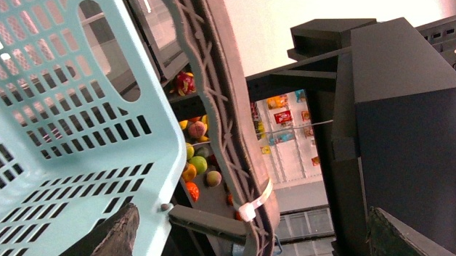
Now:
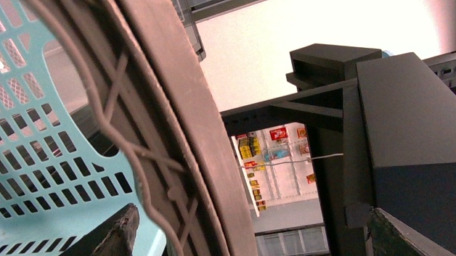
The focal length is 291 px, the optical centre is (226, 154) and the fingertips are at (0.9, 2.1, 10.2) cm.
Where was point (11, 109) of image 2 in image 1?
[51, 60]
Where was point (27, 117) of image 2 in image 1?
[65, 68]
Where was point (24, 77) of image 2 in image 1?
[62, 32]
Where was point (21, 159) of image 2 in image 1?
[59, 105]
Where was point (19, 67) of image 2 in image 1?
[58, 24]
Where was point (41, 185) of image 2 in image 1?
[76, 128]
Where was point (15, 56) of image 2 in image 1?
[55, 15]
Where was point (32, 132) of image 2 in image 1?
[68, 81]
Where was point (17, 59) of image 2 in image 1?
[56, 17]
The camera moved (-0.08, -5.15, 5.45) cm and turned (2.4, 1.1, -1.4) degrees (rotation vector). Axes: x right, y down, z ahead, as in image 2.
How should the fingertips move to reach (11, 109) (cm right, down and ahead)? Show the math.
Match in image 1: (51, 60)
Lens distortion: small
With the camera's turn undone = (51, 60) rotated by (-2.4, -1.1, 1.4) degrees = (48, 68)
Disparity in y = 68 − 109 = -41 px
Pixels from centre = 68 − 154 = -86 px
Depth = (focal length × move down − pixels from centre × move ahead) ÷ disparity = (291 × (-5.15) − (-86) × 5.45) ÷ (-41) = (-1498.65 − (-468.7)) ÷ (-41) = -1029.95 ÷ (-41) = 25.1 cm
Right of the camera ≈ -18.9 cm
Down from the camera ≈ -4.0 cm
From the fingertips = (right, down, depth) − fingertips = (-18.9, -4.0, 25.1) − (0.9, 2.1, 10.2) = (-19.8, -6.1, 14.9) cm
Between the fingers? no
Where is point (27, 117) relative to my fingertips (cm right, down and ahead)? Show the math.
Match in image 1: (65, 68)
Lens distortion: small
With the camera's turn undone = (65, 68) rotated by (-2.4, -1.1, 1.4) degrees = (62, 76)
Disparity in y = 76 − 117 = -41 px
Pixels from centre = 76 − 154 = -78 px
Depth = (focal length × move down − pixels from centre × move ahead) ÷ disparity = (291 × (-5.15) − (-78) × 5.45) ÷ (-41) = (-1498.65 − (-425.1)) ÷ (-41) = -1073.55 ÷ (-41) = 26.2 cm
Right of the camera ≈ -18.1 cm
Down from the camera ≈ -3.4 cm
From the fingertips = (right, down, depth) − fingertips = (-18.1, -3.4, 26.2) − (0.9, 2.1, 10.2) = (-19.0, -5.5, 16.0) cm
Between the fingers? no
